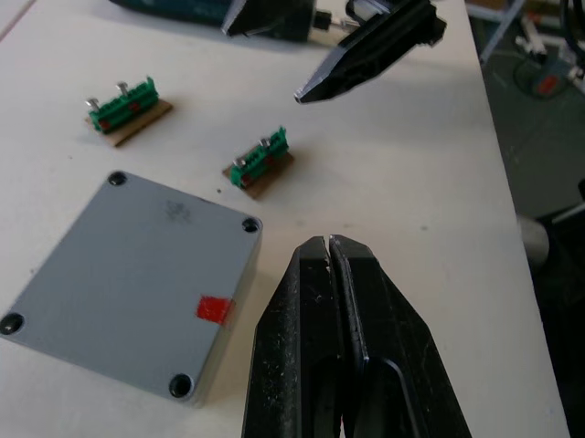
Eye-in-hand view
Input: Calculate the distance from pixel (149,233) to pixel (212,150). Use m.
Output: 0.11
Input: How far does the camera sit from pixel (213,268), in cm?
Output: 14
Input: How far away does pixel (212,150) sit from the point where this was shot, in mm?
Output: 240
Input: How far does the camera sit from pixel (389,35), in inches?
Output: 7
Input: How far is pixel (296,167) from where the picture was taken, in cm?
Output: 24
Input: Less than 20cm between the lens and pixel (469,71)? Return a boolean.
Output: False
